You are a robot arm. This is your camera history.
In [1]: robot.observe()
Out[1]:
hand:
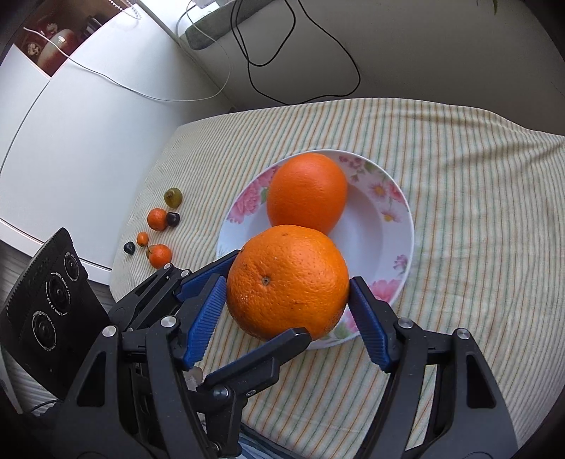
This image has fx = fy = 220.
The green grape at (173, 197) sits 32.5 centimetres from the camera.
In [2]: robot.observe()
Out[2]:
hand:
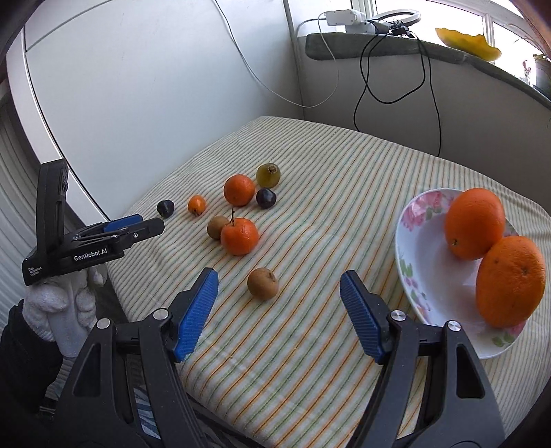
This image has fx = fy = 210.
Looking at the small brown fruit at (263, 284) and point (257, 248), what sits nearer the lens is the small brown fruit at (263, 284).
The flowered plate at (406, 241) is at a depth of 15.5 centimetres.
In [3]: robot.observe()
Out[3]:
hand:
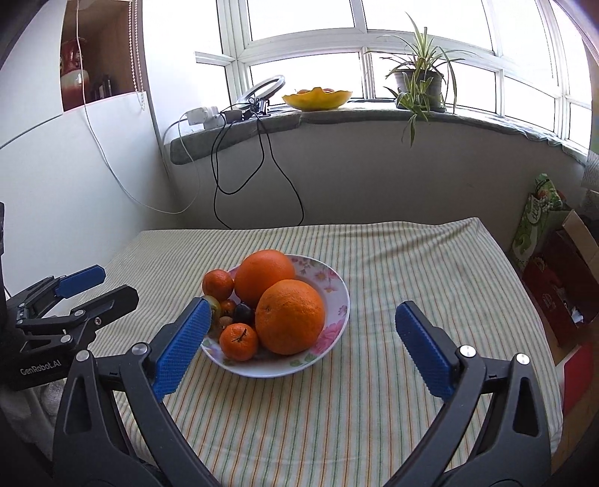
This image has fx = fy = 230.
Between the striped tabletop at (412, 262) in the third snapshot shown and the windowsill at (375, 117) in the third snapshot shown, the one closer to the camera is the striped tabletop.
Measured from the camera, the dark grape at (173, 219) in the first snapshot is 31.2 centimetres away.
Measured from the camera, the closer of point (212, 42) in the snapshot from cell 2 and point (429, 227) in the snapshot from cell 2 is point (429, 227) in the snapshot from cell 2.
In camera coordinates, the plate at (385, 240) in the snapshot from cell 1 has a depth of 15.5 centimetres.
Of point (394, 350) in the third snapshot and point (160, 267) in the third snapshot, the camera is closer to point (394, 350) in the third snapshot.
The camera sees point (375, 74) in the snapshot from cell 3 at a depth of 99.8 centimetres.
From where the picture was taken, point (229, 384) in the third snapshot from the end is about 7.4 centimetres away.
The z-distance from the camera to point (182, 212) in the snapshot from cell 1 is 32.8 centimetres.
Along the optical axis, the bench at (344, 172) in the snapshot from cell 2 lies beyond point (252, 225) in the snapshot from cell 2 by 6.3 centimetres.
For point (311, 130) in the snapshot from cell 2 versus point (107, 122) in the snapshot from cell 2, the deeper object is point (311, 130) in the snapshot from cell 2.
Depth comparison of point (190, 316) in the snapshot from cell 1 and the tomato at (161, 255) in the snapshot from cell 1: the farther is the tomato at (161, 255) in the snapshot from cell 1.
